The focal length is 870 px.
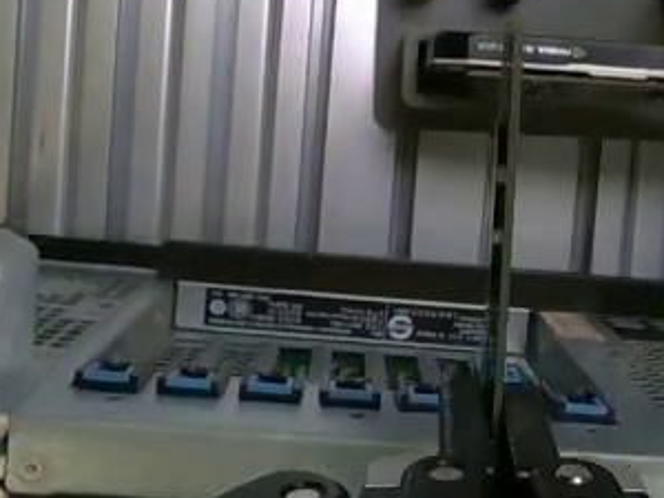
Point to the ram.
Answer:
[505,237]

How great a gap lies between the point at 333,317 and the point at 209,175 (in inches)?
3.08

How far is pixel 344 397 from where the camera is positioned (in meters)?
0.229

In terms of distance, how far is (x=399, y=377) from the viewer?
12.58 inches

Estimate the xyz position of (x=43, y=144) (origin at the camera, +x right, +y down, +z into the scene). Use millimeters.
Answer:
(-118, -43, 366)

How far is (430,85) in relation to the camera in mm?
319

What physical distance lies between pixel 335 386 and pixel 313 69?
0.166 meters

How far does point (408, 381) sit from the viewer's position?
318 mm

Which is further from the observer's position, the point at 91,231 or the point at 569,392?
the point at 91,231

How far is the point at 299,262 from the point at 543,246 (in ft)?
0.345

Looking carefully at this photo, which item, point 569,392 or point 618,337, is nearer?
point 569,392

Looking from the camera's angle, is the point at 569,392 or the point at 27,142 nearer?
the point at 569,392

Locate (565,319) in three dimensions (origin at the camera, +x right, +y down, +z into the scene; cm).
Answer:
(9.3, 2.8, 34.6)

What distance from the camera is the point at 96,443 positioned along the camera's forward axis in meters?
0.208

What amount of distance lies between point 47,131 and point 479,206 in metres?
0.182

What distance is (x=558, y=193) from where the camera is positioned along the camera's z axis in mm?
369

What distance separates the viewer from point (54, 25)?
359 mm

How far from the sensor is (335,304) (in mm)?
359
